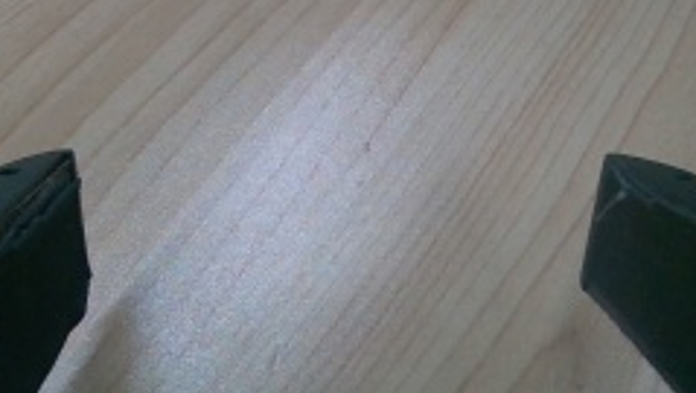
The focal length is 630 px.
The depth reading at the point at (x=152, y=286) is 0.118 m.
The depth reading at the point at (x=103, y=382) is 0.109 m.
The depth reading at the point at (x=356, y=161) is 0.137 m.
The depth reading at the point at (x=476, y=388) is 0.117 m.
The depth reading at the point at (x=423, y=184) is 0.136 m.
